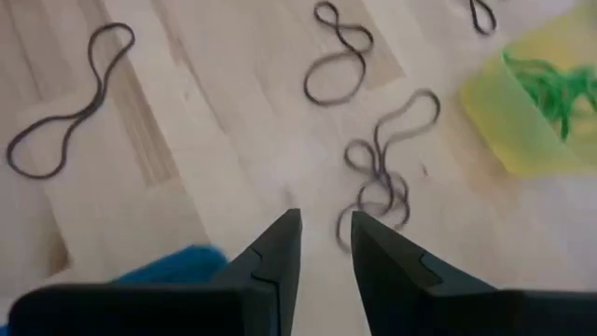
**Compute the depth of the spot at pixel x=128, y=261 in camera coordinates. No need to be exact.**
225mm

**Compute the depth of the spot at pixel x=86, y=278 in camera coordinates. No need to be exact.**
218mm

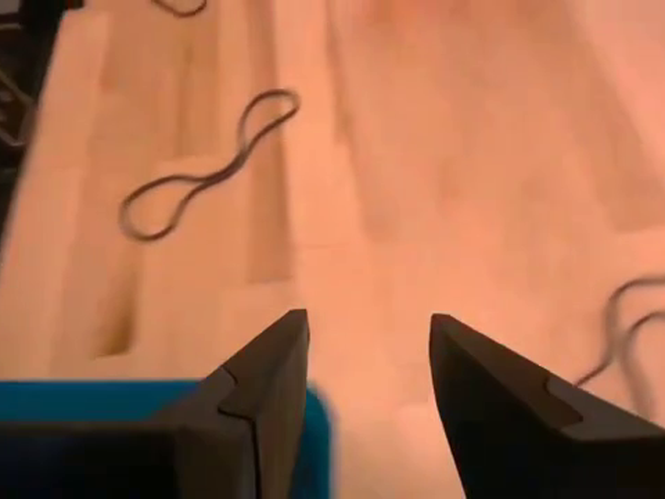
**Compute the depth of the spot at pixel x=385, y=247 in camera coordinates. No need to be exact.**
266mm

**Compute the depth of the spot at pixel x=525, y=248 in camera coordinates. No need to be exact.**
260mm

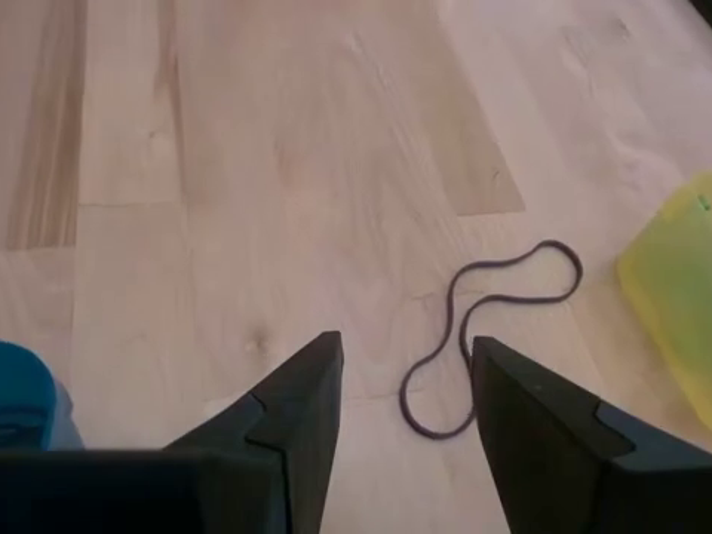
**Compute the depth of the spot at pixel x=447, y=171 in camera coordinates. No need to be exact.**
283mm

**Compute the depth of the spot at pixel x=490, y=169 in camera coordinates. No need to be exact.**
290mm

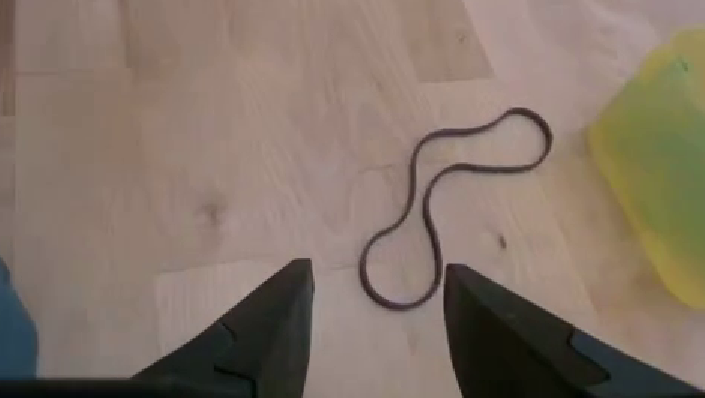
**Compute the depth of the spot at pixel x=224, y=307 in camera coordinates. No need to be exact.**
184mm

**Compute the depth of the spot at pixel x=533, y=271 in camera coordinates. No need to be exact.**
225mm

